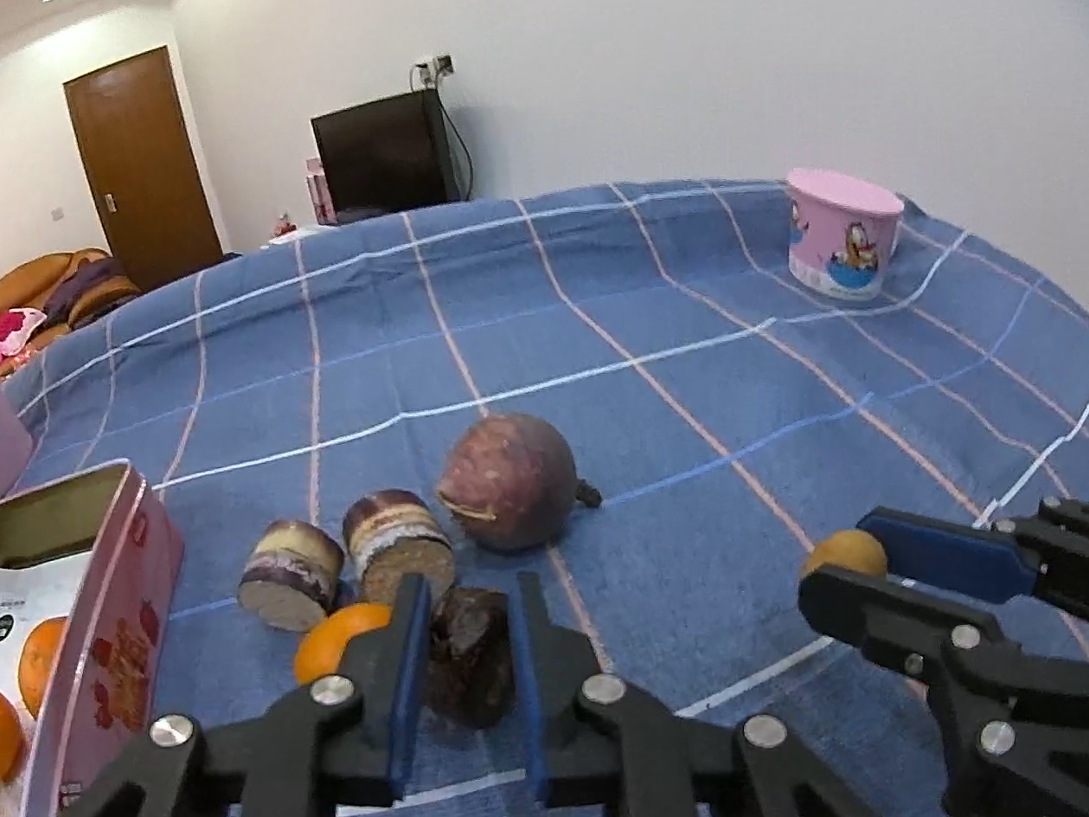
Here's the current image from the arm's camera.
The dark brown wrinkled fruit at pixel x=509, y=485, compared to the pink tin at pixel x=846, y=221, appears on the left side in the image.
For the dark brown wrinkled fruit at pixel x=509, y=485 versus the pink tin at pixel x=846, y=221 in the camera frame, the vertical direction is down.
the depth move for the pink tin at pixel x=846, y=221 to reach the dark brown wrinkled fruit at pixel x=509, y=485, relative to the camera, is closer
